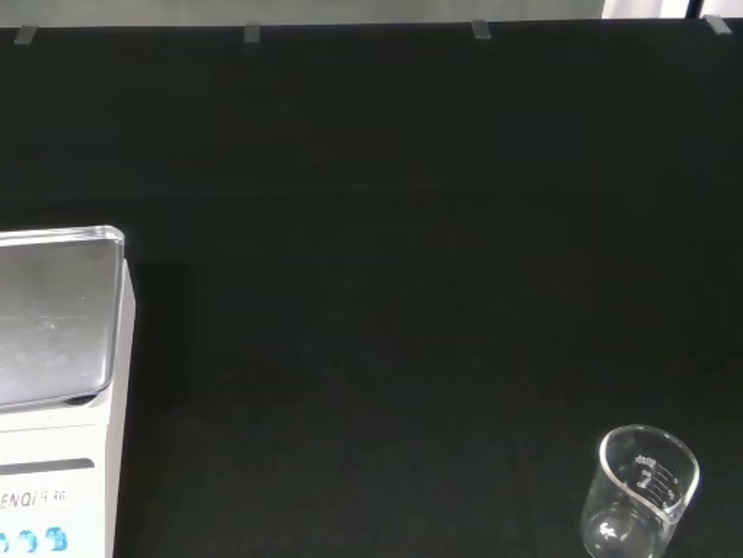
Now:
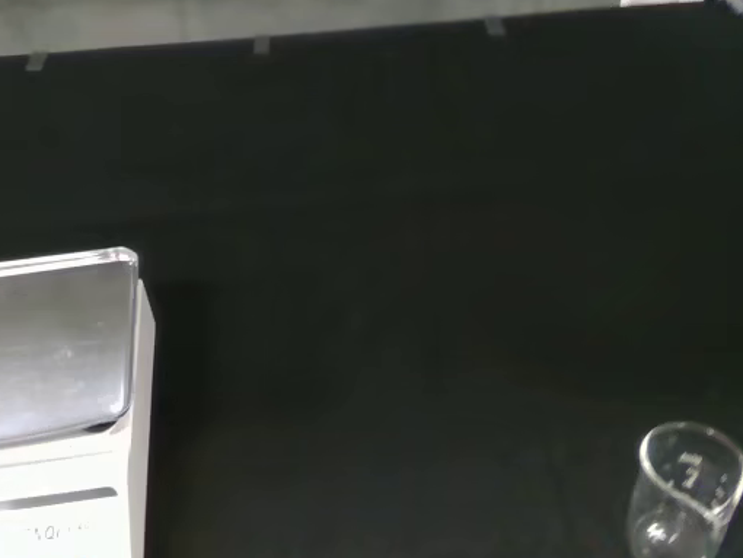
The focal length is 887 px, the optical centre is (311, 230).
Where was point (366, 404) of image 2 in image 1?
[338, 392]
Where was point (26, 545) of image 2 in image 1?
[2, 511]
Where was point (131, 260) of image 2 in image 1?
[118, 238]
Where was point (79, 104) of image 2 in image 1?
[67, 81]
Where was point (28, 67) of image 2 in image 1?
[16, 41]
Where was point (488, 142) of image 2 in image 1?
[469, 144]
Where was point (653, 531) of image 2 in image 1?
[605, 528]
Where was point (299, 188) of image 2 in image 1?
[282, 178]
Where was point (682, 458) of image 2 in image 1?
[637, 460]
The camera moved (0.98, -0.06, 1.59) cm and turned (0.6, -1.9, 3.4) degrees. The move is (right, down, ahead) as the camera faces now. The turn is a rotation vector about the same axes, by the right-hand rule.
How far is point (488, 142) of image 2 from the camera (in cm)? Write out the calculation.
Same point in image 1: (469, 144)
Lens distortion: small
With the camera's turn undone = (469, 144) rotated by (-0.6, 1.9, -3.4) degrees = (494, 143)
Disparity in x = 494 - 488 = 6 px, too small to triangulate
Estimated depth ≈ 84.6 cm
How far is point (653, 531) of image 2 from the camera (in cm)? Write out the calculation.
Same point in image 1: (605, 528)
Lens distortion: small
With the camera's turn undone = (605, 528) rotated by (-0.6, 1.9, -3.4) degrees = (657, 523)
Disparity in y = 523 - 531 = -8 px, too small to triangulate
Estimated depth ≈ 49.1 cm
